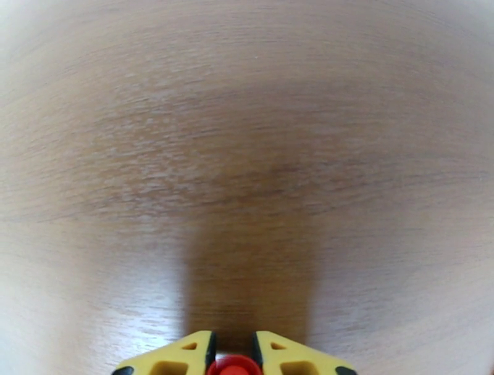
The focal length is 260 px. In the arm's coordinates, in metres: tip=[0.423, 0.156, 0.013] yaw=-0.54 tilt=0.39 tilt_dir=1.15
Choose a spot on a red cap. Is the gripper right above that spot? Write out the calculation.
Red cap: at (230, 365)
Where the gripper would land: (247, 334)
Offset right in the image ≈ -0.005 m
Offset up in the image ≈ -0.004 m
Image right, in the arm's axes = (cos(yaw), sin(yaw)) = (cos(-0.54), sin(-0.54)) = (0.858, -0.514)
Image up, in the arm's axes = (-sin(yaw), cos(yaw)) = (0.514, 0.858)
Move = offset right × image right + offset up × image up = -0.005 × (0.858, -0.514) + (-0.004) × (0.514, 0.858) = (-0.006, -0.001) m
Target = tip + move = (0.423, 0.156) + (-0.006, -0.001) = (0.417, 0.155) m
Distance to move = √((-0.006)² + (-0.001)²) = 0.006 m
Lined up (within 0.02 m)? 0.006 < 0.02, so yes
